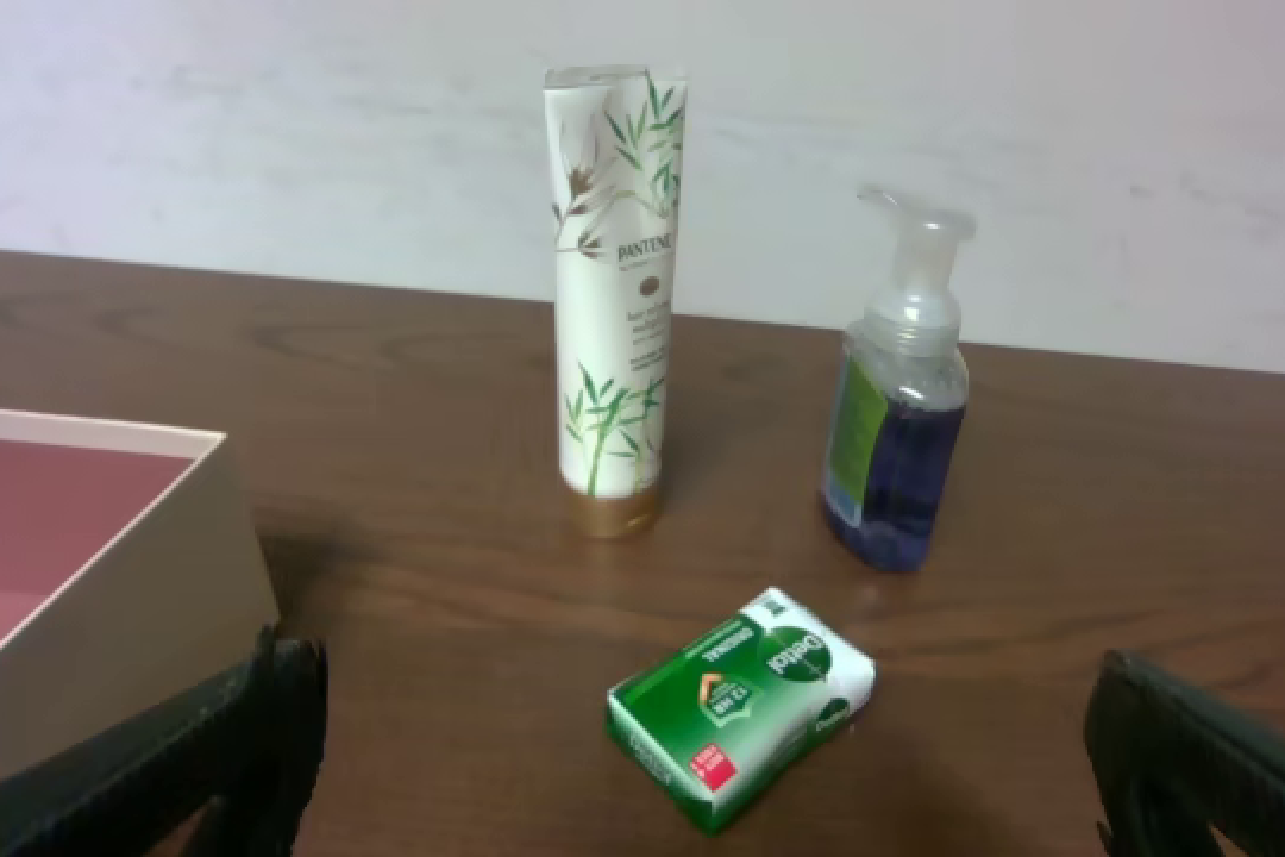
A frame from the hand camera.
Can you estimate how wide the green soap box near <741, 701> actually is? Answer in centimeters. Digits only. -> 5.1
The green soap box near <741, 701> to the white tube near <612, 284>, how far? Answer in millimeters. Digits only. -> 167
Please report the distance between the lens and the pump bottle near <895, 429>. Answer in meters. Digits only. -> 0.335
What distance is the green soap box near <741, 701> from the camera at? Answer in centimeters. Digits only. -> 26.5
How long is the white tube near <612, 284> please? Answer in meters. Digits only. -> 0.210
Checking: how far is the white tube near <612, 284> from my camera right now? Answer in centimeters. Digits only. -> 31.3
